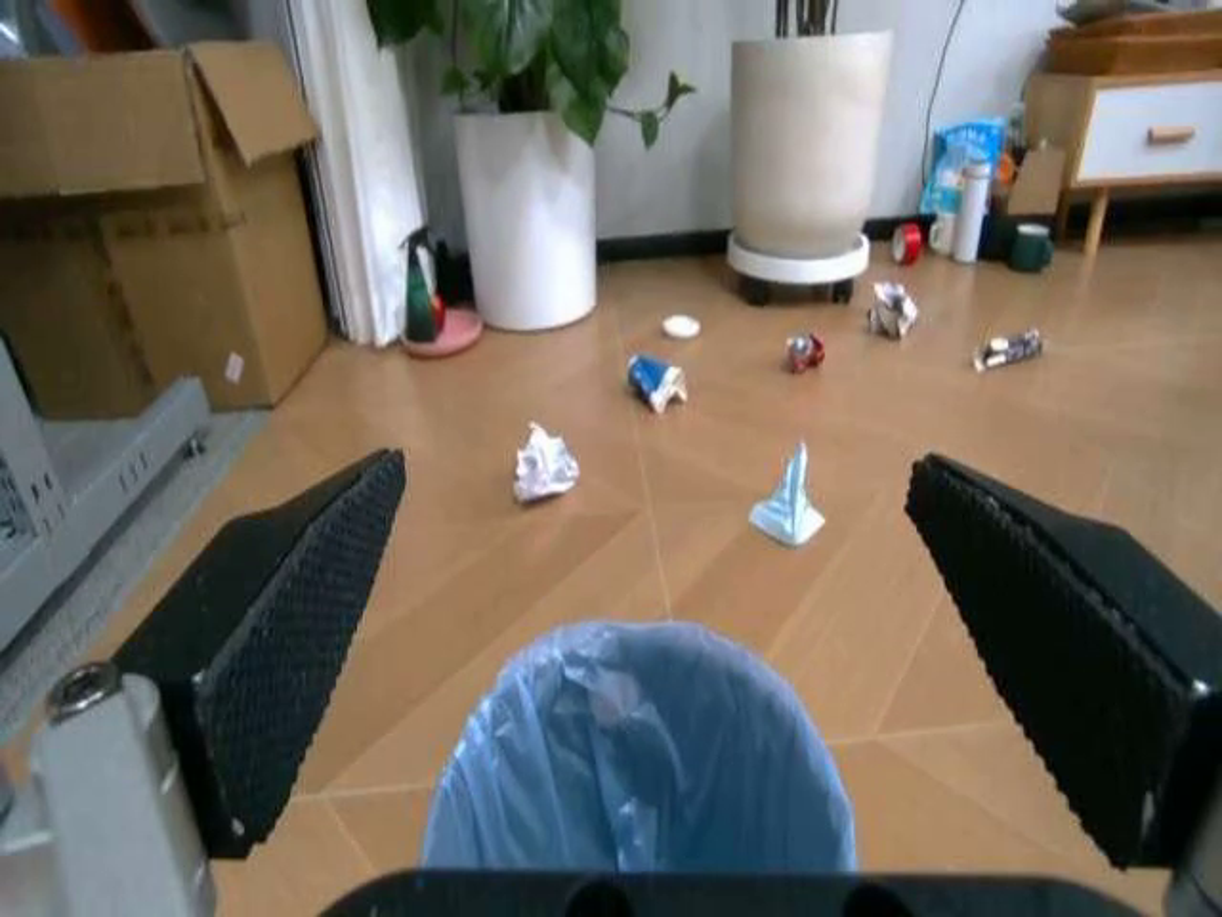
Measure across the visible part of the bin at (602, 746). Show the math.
Actual span ≈ 22.1 cm
Edges: (457, 746), (825, 746)
Span in pixels = 825 - 457 = 368 px
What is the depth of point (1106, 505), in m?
0.970
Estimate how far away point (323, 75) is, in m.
1.415
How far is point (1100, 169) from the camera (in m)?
1.779
